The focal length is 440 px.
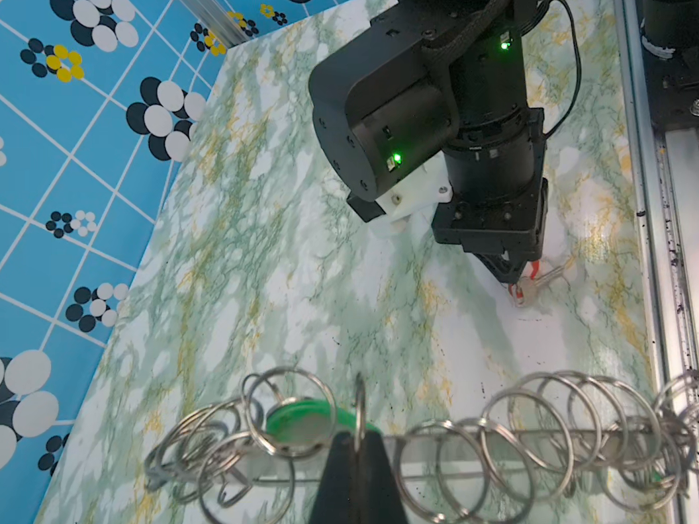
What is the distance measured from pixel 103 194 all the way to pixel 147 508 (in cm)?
44.7

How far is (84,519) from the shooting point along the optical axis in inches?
23.13

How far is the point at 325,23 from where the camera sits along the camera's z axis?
742mm

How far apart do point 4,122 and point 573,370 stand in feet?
2.480

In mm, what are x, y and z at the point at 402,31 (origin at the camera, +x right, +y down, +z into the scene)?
(26, -106, 204)

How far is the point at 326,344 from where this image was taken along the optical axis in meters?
0.488

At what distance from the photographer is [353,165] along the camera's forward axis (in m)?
0.221

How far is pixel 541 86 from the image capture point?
0.462 meters

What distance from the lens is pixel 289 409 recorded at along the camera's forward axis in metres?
0.140

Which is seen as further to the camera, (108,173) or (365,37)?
(108,173)

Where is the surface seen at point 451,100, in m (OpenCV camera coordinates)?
(0.051, -0.076, 0.215)

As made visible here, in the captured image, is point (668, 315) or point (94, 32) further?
point (94, 32)

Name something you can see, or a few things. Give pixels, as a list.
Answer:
- green-tagged key (303, 425)

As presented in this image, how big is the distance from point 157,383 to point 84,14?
0.564 metres

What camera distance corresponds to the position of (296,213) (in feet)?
1.935

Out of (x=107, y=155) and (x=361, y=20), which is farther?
(x=107, y=155)

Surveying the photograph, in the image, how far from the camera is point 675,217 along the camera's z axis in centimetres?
35.4

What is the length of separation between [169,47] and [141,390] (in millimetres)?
585
